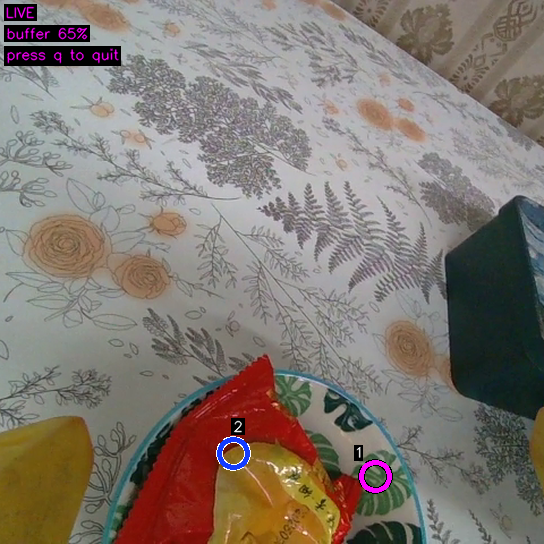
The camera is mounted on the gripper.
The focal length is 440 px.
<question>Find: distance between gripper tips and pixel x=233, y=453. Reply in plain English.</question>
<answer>3.6 inches in a straight line.</answer>
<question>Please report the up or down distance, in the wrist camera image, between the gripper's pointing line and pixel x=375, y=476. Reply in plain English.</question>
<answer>That's 3.7 inches down, gripper frame.</answer>
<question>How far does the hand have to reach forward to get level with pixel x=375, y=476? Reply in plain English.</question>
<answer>About 2.6 inches along the axis.</answer>
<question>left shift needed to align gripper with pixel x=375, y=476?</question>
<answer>Nope.</answer>
